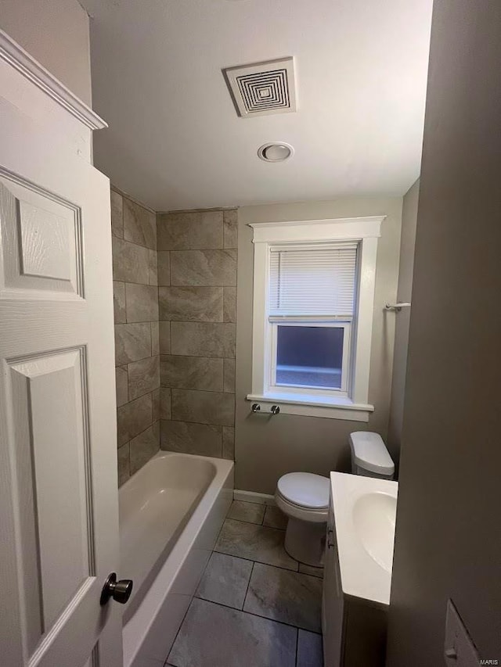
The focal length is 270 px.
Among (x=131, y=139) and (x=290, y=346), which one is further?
(x=290, y=346)

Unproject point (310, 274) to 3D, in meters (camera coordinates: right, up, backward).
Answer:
(0.47, 0.47, -2.15)

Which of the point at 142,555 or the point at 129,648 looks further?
the point at 142,555

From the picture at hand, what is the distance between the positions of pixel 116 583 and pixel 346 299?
6.57 feet

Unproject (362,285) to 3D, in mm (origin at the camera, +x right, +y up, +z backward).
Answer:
(810, 352, -1980)

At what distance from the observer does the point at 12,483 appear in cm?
47

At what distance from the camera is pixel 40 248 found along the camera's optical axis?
52 centimetres

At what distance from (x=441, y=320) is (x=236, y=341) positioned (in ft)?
5.92

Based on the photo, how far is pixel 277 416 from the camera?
2215 millimetres

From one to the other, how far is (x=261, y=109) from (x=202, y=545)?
2308 millimetres

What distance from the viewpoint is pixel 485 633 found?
34cm

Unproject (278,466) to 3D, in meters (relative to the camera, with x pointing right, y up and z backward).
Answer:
(0.23, -1.10, -2.25)

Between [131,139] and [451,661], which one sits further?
[131,139]

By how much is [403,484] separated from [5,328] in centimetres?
90

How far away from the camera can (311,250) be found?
2127mm

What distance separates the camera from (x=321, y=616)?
144cm

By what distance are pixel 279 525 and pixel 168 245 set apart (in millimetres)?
2381

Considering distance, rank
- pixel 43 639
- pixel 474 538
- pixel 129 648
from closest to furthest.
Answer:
pixel 474 538, pixel 43 639, pixel 129 648

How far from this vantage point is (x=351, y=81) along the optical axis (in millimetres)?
988

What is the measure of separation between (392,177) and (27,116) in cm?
180

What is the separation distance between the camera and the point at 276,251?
2.18 m

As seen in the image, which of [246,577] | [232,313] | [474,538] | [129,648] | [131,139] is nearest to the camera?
[474,538]

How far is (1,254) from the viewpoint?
1.46ft
